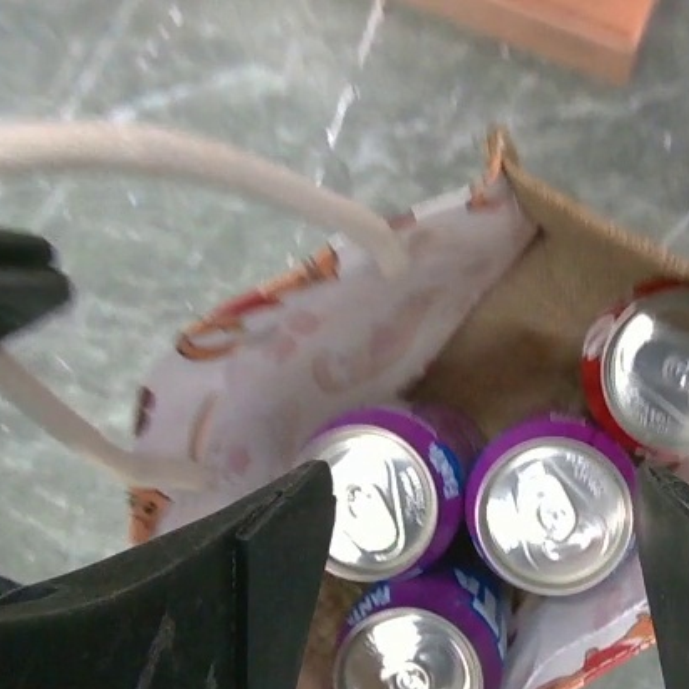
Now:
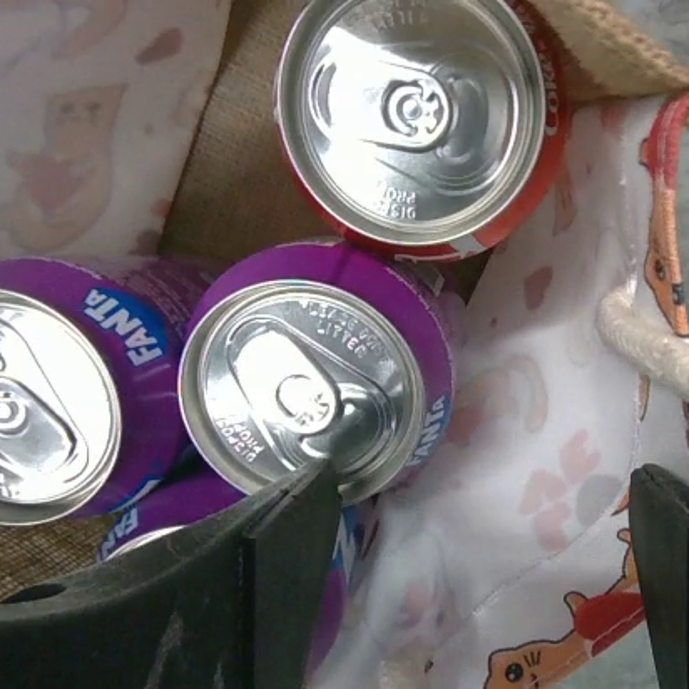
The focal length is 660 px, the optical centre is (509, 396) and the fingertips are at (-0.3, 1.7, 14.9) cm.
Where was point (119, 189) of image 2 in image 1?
[412, 348]
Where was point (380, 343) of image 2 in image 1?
[611, 489]
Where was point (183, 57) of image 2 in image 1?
[484, 275]
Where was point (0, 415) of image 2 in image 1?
[360, 509]
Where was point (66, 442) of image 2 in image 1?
[394, 530]
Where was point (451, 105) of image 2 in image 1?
out of view
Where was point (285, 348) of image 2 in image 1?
[551, 485]
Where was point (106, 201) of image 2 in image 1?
[402, 354]
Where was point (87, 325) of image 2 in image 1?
[424, 458]
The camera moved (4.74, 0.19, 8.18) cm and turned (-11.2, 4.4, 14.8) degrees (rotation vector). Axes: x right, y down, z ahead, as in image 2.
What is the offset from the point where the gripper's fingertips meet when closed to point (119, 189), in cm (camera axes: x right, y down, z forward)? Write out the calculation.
Match in image 1: (412, 348)
Lens distortion: small
Corrected for the turn = (412, 348) rotated by (11.2, -4.4, -14.8) degrees = (330, 249)
Disparity in x = 330 - 119 = 211 px
Pixels from centre = 330 - 509 = -179 px
Depth = (focal length * move right - pixels from centre * move ahead) / disparity = (660 * 4.74 - (-179) * 8.18) / 211 = (3128.4 - (-1464.22)) / 211 = 4592.62 / 211 = 21.8 cm
Right of the camera ~ -13.1 cm
Down from the camera ~ -6.9 cm
From the fingertips = (right, down, depth) - fingertips = (-13.1, -6.9, 21.8) - (-0.3, 1.7, 14.9) = (-12.8, -8.6, 6.9) cm
Would the fingertips close on that exact spot? no
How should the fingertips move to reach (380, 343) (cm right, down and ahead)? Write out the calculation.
Match in image 1: (611, 489)
Lens distortion: small
Corrected for the turn = (611, 489) rotated by (11.2, -4.4, -14.8) degrees = (563, 338)
Disparity in x = 563 - 380 = 183 px
Pixels from centre = 563 - 509 = 54 px
Depth = (focal length * move right - pixels from centre * move ahead) / disparity = (660 * 4.74 - 54 * 8.18) / 183 = (3128.4 - 441.72) / 183 = 2686.68 / 183 = 14.7 cm
Right of the camera = (x - centre x) * depth / focal length = (380 - 509) * 14.7 / 660 = -2.9 cm
Down from the camera = (y - centre y) * depth / focal length = (343 - 396) * 14.7 / 660 = -1.2 cm
From the fingertips = (right, down, depth) - fingertips = (-2.9, -1.2, 14.7) - (-0.3, 1.7, 14.9) = (-2.6, -2.9, -0.2) cm
Would the fingertips close on that exact spot? no
